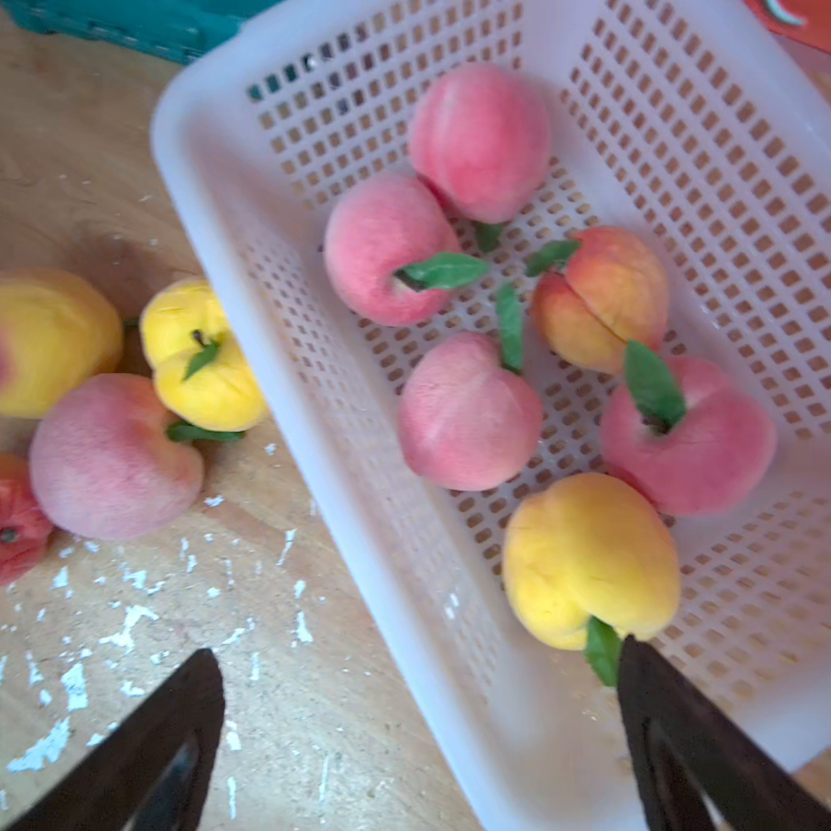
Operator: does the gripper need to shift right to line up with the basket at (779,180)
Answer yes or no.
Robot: Yes
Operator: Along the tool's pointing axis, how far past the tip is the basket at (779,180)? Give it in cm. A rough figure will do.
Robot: Approx. 18 cm.
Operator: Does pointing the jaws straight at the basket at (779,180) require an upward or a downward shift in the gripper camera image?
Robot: Move the hand up.
